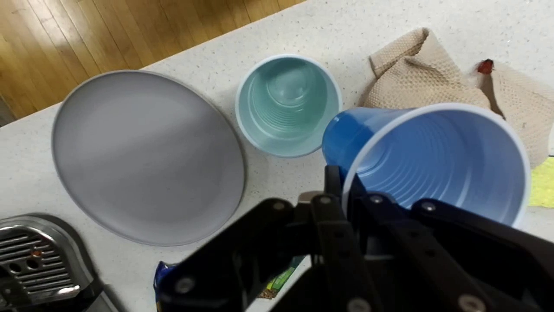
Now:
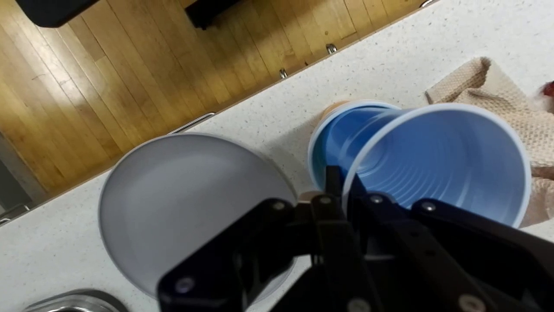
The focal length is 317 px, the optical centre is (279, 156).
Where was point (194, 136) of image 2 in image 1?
[146, 75]
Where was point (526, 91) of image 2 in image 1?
[461, 66]
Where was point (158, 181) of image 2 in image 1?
[111, 116]
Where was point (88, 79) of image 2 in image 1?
[70, 20]
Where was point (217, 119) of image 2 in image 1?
[169, 61]
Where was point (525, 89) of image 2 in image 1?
[460, 64]
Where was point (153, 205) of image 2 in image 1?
[106, 139]
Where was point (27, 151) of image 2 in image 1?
[5, 87]
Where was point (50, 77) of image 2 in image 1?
[31, 13]
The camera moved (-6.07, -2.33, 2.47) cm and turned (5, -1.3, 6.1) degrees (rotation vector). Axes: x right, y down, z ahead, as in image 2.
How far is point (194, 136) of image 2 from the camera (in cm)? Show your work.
In image 1: (146, 75)
Lens distortion: small
Without the rotation = (146, 75) rotated by (-5, 1.3, -6.1) degrees = (150, 118)
Parallax in x = 150 - 194 = -44 px
Pixels from centre = 150 - 279 = -129 px
Depth = (focal length * move right - pixels from centre * move ahead) / parallax = (317 * (-6.07) - (-129) * 2.47) / (-44) = (-1924.19 - (-318.63)) / (-44) = -1605.56 / (-44) = 36.5 cm
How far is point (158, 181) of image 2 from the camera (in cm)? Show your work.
In image 1: (111, 116)
Lens distortion: small
Without the rotation = (111, 116) rotated by (-5, 1.3, -6.1) degrees = (119, 161)
Parallax in x = 119 - 158 = -39 px
Pixels from centre = 119 - 279 = -160 px
Depth = (focal length * move right - pixels from centre * move ahead) / parallax = (317 * (-6.07) - (-160) * 2.47) / (-39) = (-1924.19 - (-395.2)) / (-39) = -1528.99 / (-39) = 39.2 cm
